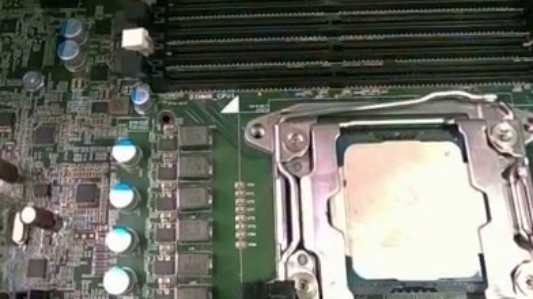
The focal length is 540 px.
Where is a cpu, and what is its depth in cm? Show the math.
Location: (411, 209)
Opposite edges: (332, 210), (486, 210)
Apparent span = 486 - 332 = 154 px
Physical span ≈ 4.9 cm
Distance from the camera = focal length · physical span / apparent span = 540 · 4.9 / 154 = 17.2 cm
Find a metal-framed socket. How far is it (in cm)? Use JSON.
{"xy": [295, 170], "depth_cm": 18.2}
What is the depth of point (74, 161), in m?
0.190
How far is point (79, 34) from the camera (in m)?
0.200
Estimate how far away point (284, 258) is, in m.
0.171
